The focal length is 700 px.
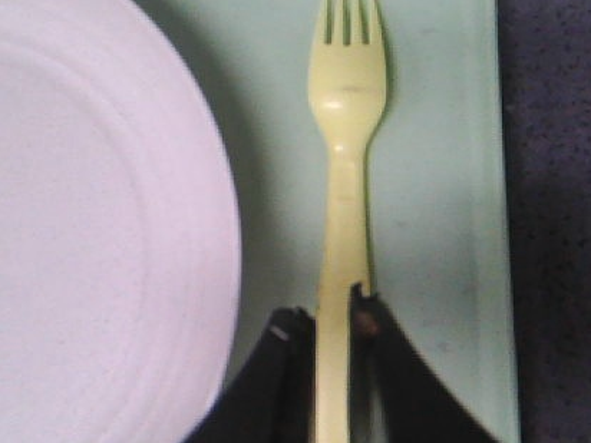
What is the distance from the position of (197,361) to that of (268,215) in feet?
0.170

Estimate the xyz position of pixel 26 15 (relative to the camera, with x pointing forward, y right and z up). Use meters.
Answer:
(0.243, -0.093, 0.071)

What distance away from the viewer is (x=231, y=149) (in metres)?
0.240

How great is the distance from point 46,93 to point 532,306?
0.584 feet

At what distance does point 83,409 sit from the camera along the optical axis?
0.239 m

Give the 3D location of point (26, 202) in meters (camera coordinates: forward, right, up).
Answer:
(0.246, -0.092, 0.007)

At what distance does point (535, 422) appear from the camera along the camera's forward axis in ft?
0.726

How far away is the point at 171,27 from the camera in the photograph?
246 mm

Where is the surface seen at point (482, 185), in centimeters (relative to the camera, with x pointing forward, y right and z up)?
(22.5, 6.0, 1.1)

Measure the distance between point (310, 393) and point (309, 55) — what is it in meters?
0.161

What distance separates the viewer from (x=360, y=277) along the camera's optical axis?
22.7 cm

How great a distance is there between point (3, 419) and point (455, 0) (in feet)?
0.669

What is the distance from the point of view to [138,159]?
0.784 ft

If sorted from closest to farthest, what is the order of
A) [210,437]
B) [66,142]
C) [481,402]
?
[210,437] → [481,402] → [66,142]

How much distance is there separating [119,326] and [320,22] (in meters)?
0.121

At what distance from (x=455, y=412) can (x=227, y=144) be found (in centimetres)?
17.1

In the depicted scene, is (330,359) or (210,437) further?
(330,359)

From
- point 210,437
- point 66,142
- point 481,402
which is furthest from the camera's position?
point 66,142

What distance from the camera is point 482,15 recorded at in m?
0.227

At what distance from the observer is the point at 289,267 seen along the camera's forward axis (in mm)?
235

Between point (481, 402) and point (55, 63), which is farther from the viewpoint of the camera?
point (55, 63)

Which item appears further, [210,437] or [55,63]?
[55,63]

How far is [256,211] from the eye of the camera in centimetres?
23.8
